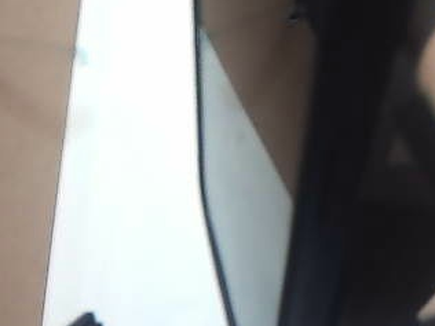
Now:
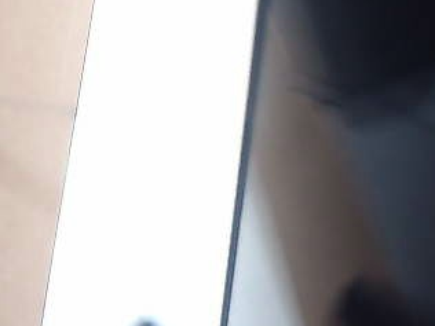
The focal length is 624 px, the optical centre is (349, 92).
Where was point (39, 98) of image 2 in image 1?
[41, 38]
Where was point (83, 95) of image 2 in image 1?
[80, 34]
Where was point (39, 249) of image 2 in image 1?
[48, 170]
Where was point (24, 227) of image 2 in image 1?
[33, 151]
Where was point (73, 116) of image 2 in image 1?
[73, 54]
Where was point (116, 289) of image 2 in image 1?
[117, 176]
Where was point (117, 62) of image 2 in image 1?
out of view
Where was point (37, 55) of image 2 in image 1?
[38, 1]
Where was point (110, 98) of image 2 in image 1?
[105, 26]
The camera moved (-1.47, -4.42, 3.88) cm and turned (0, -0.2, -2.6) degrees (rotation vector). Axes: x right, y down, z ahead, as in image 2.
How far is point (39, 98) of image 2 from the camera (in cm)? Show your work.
Match in image 1: (41, 38)
Lens distortion: small
Corrected for the turn = (41, 38) rotated by (0, 0.2, 2.6) degrees = (46, 24)
Shift in y = 24 - 98 = -74 px
Pixels from centre = 24 - 92 = -68 px
Depth = (focal length × move down - pixels from centre × move ahead) / shift = (624 × (-4.42) - (-68) × 3.88) / (-74) = (-2758.08 - (-263.84)) / (-74) = -2494.24 / (-74) = 33.7 cm
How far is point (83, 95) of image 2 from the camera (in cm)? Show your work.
Match in image 1: (80, 34)
Lens distortion: small
Corrected for the turn = (80, 34) rotated by (0, 0.2, 2.6) degrees = (85, 22)
Shift in y = 22 - 95 = -73 px
Pixels from centre = 22 - 92 = -70 px
Depth = (focal length × move down - pixels from centre × move ahead) / shift = (624 × (-4.42) - (-70) × 3.88) / (-73) = (-2758.08 - (-271.6)) / (-73) = -2486.48 / (-73) = 34.1 cm
